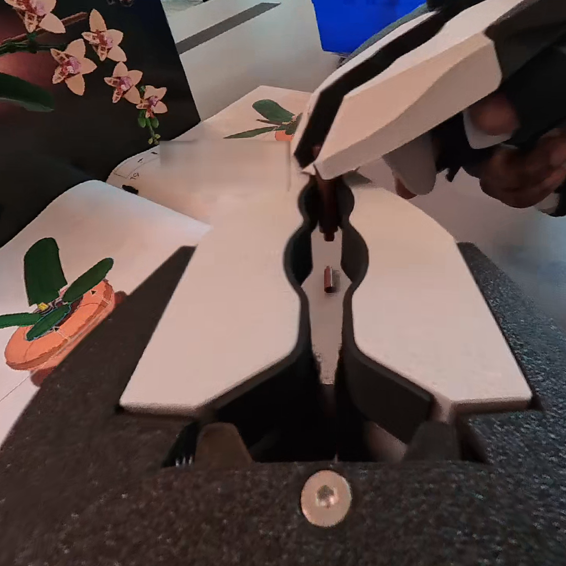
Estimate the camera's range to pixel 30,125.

28.6 centimetres

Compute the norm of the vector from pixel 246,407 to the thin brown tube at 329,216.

6.9 centimetres

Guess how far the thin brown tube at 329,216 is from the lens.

12.5 centimetres

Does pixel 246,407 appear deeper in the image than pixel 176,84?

No

